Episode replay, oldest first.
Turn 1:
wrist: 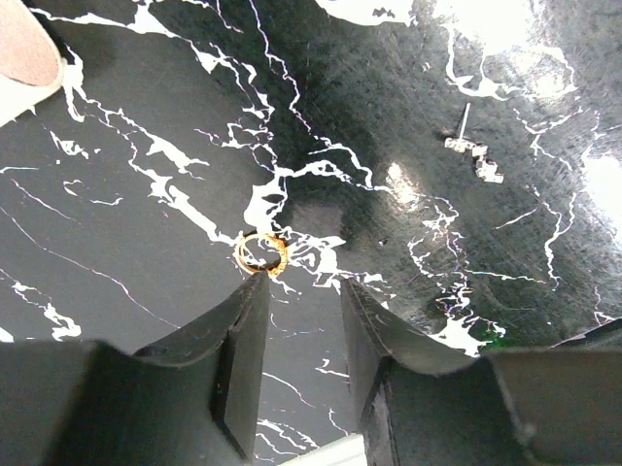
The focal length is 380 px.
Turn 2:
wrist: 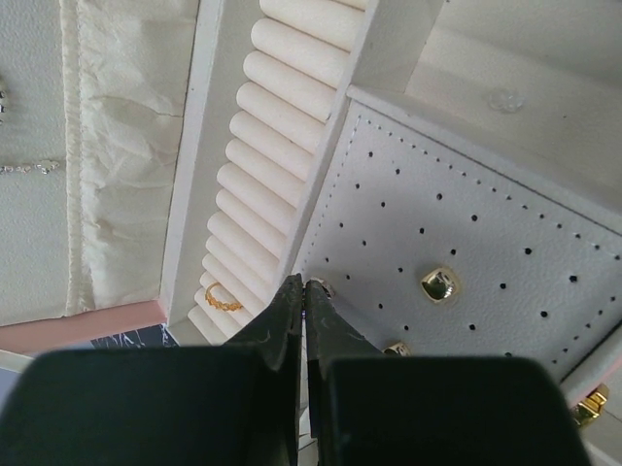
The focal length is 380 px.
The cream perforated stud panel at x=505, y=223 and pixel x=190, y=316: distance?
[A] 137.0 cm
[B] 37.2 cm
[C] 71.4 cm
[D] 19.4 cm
D
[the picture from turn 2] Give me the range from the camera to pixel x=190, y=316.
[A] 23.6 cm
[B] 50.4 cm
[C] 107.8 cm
A
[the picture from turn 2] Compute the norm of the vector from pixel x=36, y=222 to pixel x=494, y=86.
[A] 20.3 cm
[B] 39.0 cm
A
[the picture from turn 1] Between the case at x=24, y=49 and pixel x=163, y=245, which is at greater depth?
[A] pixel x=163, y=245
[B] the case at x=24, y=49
A
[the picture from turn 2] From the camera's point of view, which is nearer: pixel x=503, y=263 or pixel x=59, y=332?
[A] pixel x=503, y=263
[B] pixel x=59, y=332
A
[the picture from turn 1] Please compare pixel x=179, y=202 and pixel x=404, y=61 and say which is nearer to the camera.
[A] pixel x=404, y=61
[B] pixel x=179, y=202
A
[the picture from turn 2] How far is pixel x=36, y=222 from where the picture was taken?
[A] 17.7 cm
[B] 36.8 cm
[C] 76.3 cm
A
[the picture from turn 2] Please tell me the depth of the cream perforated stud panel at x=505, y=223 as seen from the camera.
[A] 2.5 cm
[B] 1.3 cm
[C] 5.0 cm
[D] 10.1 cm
D
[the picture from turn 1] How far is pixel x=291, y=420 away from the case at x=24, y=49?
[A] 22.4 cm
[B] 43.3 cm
A
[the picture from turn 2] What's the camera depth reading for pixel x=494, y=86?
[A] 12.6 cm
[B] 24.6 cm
A
